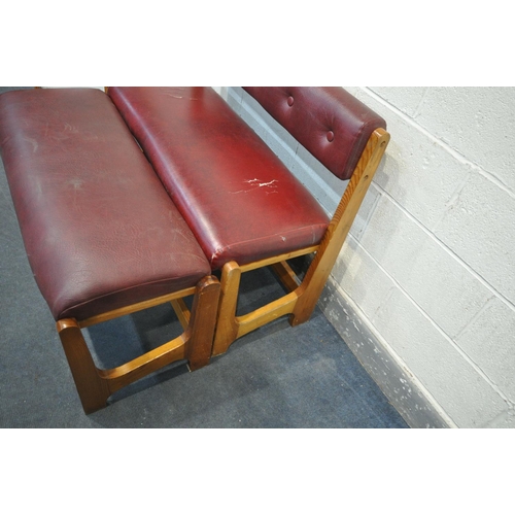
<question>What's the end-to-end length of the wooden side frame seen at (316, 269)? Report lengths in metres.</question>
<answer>Best guess, 0.73 m.</answer>
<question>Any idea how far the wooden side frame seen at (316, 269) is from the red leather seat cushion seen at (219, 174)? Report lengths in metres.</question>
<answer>My estimate is 0.36 m.</answer>
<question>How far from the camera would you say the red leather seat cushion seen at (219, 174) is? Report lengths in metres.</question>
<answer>1.35 m.</answer>
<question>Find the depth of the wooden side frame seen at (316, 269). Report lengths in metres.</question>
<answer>1.42 m.</answer>
